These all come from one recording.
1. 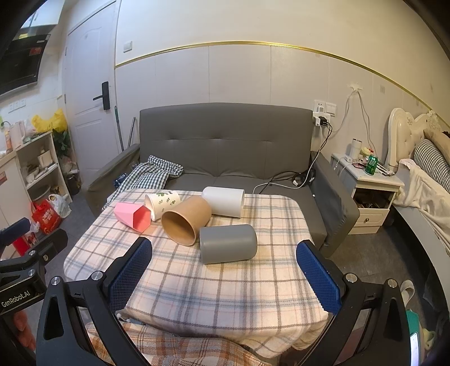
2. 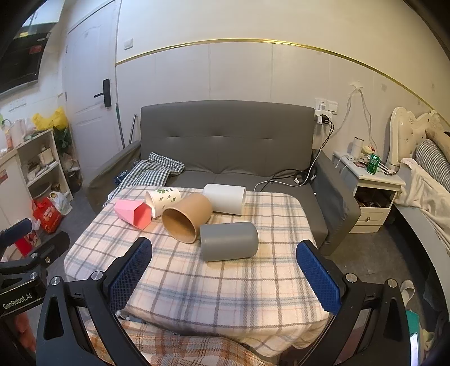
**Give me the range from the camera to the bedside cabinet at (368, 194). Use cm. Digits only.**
98.3

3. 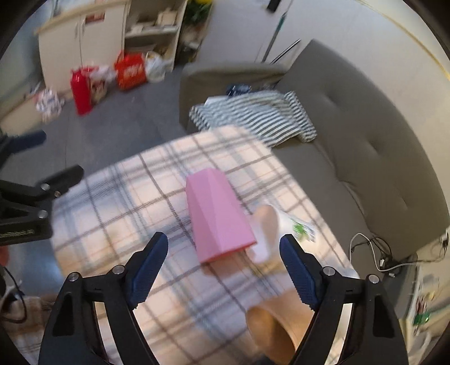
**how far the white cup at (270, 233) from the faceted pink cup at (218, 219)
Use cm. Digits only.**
6.1

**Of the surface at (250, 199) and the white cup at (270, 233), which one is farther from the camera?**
surface at (250, 199)

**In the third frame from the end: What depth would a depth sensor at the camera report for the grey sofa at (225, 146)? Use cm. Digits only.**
102.9

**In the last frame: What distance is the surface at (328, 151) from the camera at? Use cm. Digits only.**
70.0

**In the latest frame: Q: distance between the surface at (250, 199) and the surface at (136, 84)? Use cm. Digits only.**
135.3

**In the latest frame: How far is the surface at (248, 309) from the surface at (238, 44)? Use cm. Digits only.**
151.9

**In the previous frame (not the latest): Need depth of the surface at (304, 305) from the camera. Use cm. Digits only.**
22.1

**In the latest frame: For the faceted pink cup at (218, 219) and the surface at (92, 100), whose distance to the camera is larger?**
surface at (92, 100)

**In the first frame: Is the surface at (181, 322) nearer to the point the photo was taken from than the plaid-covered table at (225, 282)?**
Yep

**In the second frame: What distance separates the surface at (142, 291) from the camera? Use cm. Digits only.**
24.3

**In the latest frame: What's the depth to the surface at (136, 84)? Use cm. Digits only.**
103.7

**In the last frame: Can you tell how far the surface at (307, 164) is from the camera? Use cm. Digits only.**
65.0

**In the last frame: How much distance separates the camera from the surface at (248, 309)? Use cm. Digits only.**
17.6

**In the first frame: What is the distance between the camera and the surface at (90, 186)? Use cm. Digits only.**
73.9

